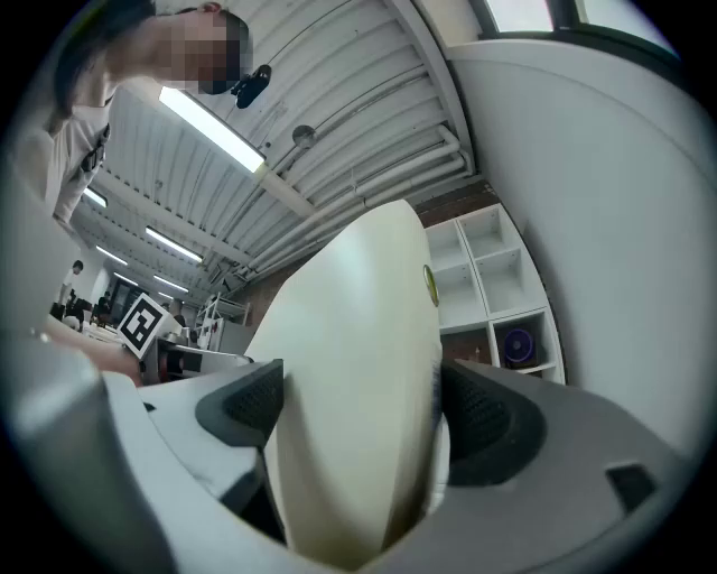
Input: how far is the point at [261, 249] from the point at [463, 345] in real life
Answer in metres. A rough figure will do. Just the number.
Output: 3.6
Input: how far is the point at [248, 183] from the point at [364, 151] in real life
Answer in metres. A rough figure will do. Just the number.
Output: 1.6
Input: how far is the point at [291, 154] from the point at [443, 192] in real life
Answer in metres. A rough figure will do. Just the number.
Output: 1.7
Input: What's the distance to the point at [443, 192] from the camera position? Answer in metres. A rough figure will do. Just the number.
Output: 1.5
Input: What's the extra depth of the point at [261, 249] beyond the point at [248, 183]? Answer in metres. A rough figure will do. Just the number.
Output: 1.3
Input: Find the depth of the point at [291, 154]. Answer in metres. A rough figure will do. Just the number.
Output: 1.5
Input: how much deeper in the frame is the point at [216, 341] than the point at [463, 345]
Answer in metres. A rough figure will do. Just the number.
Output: 1.1
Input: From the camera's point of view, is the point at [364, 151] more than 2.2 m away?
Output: No
